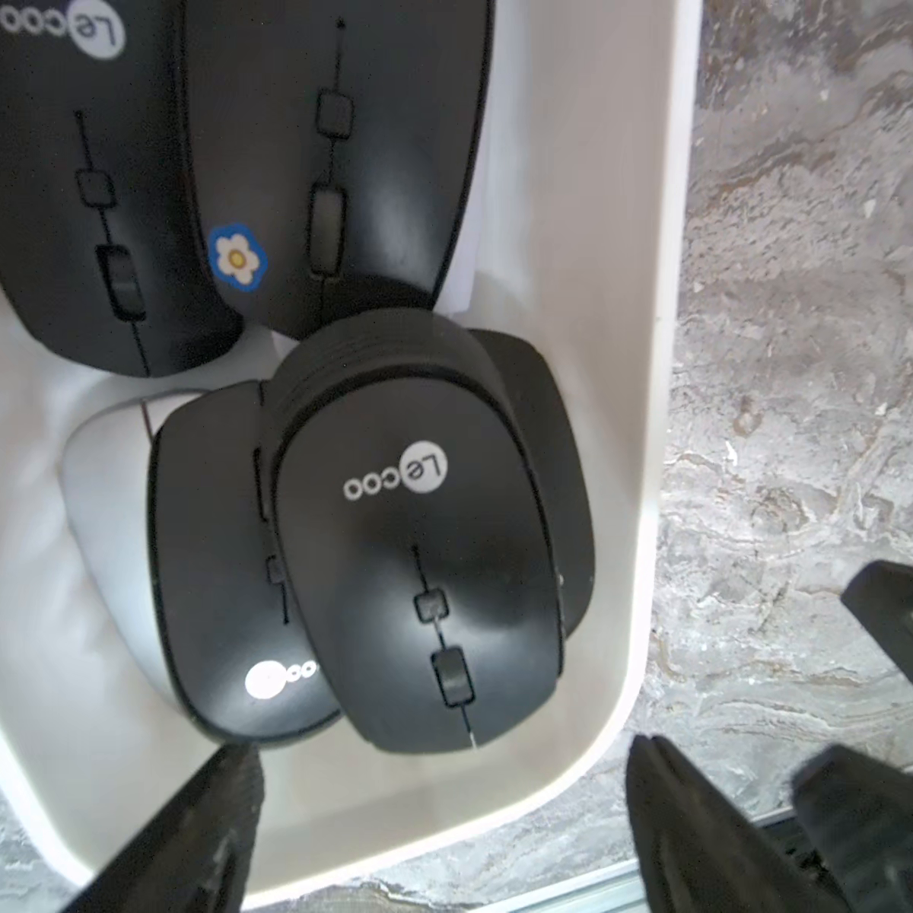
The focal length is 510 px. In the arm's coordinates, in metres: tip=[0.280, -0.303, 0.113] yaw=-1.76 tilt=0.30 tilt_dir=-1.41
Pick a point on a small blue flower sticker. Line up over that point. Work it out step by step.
Small blue flower sticker: at (236, 255)
Where the gripper would land: (420, 686)
Error right in the picture ≈ -0.028 m
Error up in the picture ≈ 0.081 m
Picture right, in the arm's axes = (cos(yaw), sin(yaw)) = (cos(-1.76), sin(-1.76)) = (-0.188, -0.982)
Picture up, in the arm's axes = (-sin(yaw), cos(yaw)) = (0.982, -0.188)
Move = error right × picture right + error up × picture up = -0.028 × (-0.188, -0.982) + 0.081 × (0.982, -0.188) = (0.085, 0.012) m
New position = tip + move = (0.280, -0.303) + (0.085, 0.012) = (0.365, -0.291) m
Distance to move = √(0.085² + 0.012²) = 0.086 m
Already lined up (within 0.02 m)? 0.086 ≥ 0.02, so no
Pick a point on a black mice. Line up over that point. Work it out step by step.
Black mice: at (332, 103)
Where the gripper would land: (420, 686)
Error right in the picture ≈ -0.009 m
Error up in the picture ≈ 0.105 m
Picture right, in the arm's axes = (cos(yaw), sin(yaw)) = (cos(-1.76), sin(-1.76)) = (-0.188, -0.982)
Picture up, in the arm's axes = (-sin(yaw), cos(yaw)) = (0.982, -0.188)
Move = error right × picture right + error up × picture up = -0.009 × (-0.188, -0.982) + 0.105 × (0.982, -0.188) = (0.105, -0.011) m
New position = tip + move = (0.280, -0.303) + (0.105, -0.011) = (0.385, -0.314) m
Distance to move = √(0.105² + (-0.011)²) = 0.106 m
Already lined up (within 0.02 m)? 0.106 ≥ 0.02, so no
